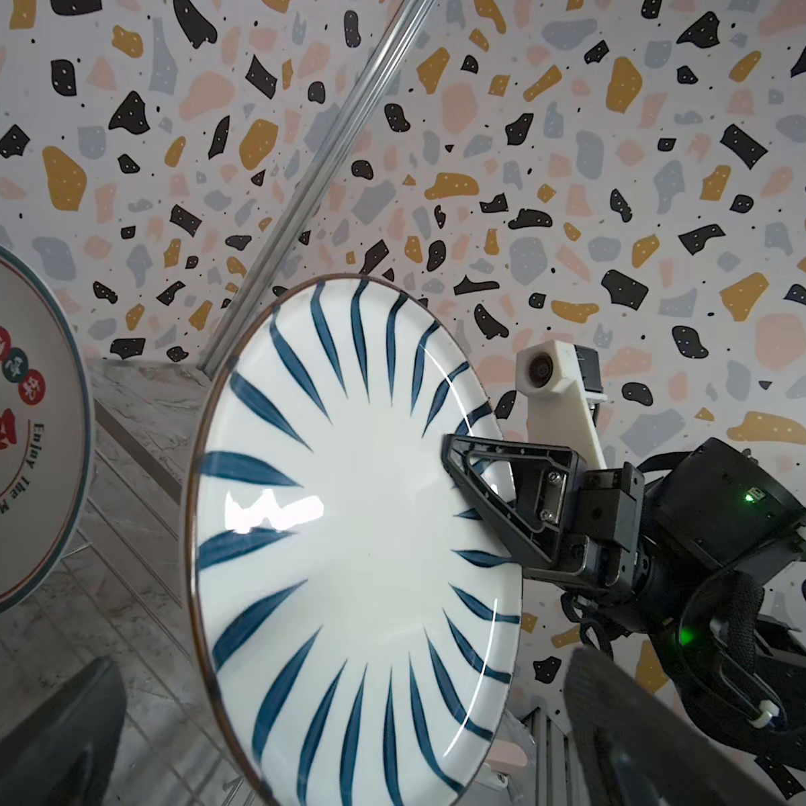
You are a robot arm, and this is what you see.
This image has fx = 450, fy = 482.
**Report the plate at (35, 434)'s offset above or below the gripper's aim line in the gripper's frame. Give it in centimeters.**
down by 2.3

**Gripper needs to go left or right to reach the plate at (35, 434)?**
left

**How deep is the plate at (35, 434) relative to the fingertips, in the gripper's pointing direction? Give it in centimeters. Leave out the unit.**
15.1

